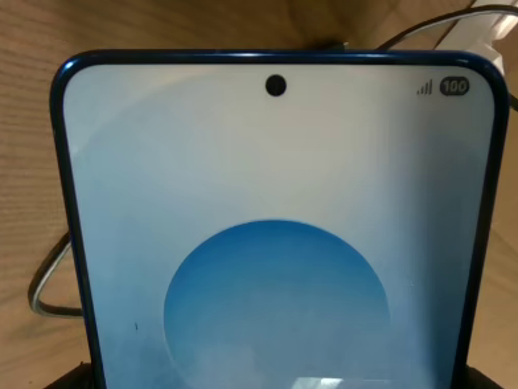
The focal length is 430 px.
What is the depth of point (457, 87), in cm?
6.7
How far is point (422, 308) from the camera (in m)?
0.079
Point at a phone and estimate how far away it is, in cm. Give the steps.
Location: (280, 176)
Opposite edges: (76, 262), (482, 264)
Span in the image = √((482 - 76)² + (264 - 262)²) = 406 px
Actual span ≈ 7.3 cm
Distance = focal length · actual span / span in the image = 430 · 7.3 / 406 = 7.7 cm
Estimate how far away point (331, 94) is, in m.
0.068
